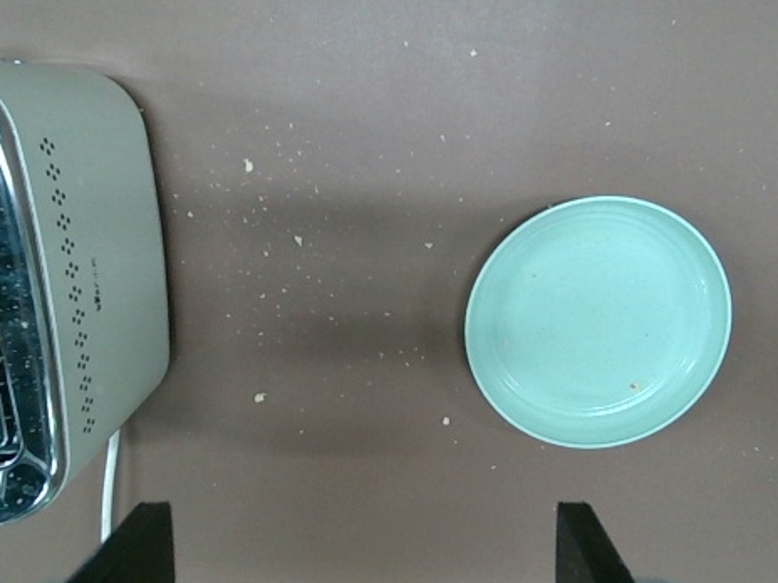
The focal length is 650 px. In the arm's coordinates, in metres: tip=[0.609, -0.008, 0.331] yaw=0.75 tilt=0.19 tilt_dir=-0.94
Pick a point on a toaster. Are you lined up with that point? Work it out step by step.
Toaster: at (17, 292)
Going straight down, the gripper lands at: (403, 231)
Offset right in the image ≈ -0.182 m
Offset up in the image ≈ 0.013 m (measured parallel to the ground, though from here the point appears below the landing spot)
Image right, in the arm's axes = (cos(yaw), sin(yaw)) = (cos(0.75), sin(0.75)) = (0.732, 0.682)
Image up, in the arm's axes = (-sin(yaw), cos(yaw)) = (-0.682, 0.732)
Move = offset right × image right + offset up × image up = -0.182 × (0.732, 0.682) + 0.013 × (-0.682, 0.732) = (-0.142, -0.115) m
Goal = tip + move = (0.609, -0.008) + (-0.142, -0.115) = (0.467, -0.123) m
Distance to move = √((-0.142)² + (-0.115)²) = 0.183 m
Lined up (within 0.02 m)? 0.183 ≥ 0.02, so no
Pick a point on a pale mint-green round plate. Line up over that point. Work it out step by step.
Pale mint-green round plate: at (597, 314)
Going straight down, the gripper lands at: (403, 231)
Offset right in the image ≈ 0.150 m
Offset up in the image ≈ -0.067 m
Image right, in the arm's axes = (cos(yaw), sin(yaw)) = (cos(0.75), sin(0.75)) = (0.732, 0.682)
Image up, in the arm's axes = (-sin(yaw), cos(yaw)) = (-0.682, 0.732)
Move = offset right × image right + offset up × image up = 0.150 × (0.732, 0.682) + (-0.067) × (-0.682, 0.732) = (0.155, 0.053) m
Goal = tip + move = (0.609, -0.008) + (0.155, 0.053) = (0.764, 0.045) m
Distance to move = √(0.155² + 0.053²) = 0.164 m
Lined up to begin with (within 0.02 m)? 0.164 ≥ 0.02, so no
